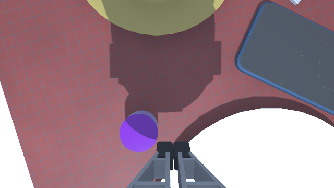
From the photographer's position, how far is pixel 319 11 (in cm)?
19.5

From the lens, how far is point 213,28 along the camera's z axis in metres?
0.190

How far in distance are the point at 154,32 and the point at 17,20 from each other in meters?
0.123

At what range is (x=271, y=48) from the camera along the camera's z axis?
0.605ft

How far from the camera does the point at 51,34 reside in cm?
18.2

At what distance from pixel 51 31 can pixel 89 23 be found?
0.034m

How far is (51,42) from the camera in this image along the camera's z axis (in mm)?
182

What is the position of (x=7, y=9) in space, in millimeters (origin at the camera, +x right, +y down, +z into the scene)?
(-140, -74, 180)

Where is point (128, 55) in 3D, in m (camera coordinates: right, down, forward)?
(-0.035, -0.035, 0.186)

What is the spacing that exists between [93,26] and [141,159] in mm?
128

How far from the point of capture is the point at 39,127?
182 mm

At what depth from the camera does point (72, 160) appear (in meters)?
0.184

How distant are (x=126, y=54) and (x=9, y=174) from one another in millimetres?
148

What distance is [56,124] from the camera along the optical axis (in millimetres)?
183
